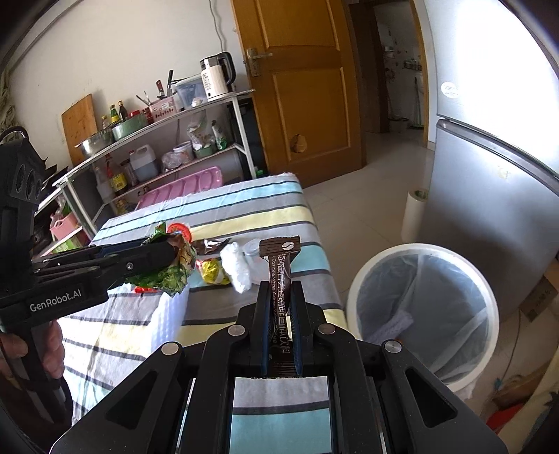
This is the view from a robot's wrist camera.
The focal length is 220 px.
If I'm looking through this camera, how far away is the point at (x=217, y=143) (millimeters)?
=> approximately 1218 millimeters
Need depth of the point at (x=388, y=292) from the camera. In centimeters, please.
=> approximately 34.5 centimeters
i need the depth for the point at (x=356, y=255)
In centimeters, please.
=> approximately 91.4 centimeters
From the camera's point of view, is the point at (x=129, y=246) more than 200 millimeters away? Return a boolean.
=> false
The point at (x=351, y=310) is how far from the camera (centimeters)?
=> approximately 24.2 centimeters
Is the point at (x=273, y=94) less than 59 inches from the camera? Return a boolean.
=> true
